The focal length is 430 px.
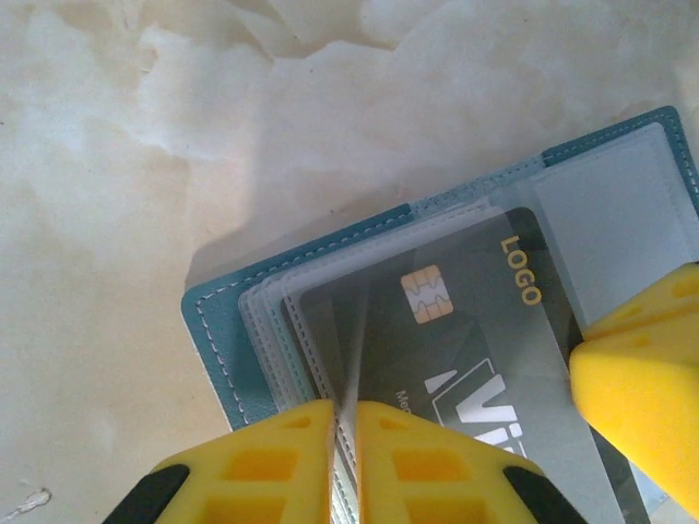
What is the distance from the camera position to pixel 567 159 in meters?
0.127

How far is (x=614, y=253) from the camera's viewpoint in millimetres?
124

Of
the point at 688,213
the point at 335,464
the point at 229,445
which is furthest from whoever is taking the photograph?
the point at 688,213

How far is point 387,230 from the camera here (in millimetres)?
105

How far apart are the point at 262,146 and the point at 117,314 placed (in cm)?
5.0

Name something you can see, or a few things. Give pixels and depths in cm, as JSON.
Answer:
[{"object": "flat blue-grey stitched card holder", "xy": [208, 328], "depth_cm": 9.6}]

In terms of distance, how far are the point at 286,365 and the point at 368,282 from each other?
0.085ft

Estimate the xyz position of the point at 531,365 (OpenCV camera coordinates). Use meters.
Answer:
(0.046, 0.024, 0.103)

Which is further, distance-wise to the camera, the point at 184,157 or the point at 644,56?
the point at 644,56

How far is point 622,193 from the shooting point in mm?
128

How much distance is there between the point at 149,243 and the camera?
0.310 ft

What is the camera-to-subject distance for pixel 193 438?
0.310 ft

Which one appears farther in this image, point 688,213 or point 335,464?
point 688,213

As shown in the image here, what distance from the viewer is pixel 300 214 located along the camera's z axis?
0.106 m

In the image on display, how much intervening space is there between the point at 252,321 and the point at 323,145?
4.7 centimetres

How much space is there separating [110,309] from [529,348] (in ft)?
0.315

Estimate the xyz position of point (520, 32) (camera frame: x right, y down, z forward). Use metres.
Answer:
(0.055, -0.072, 0.132)

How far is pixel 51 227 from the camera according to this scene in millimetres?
89
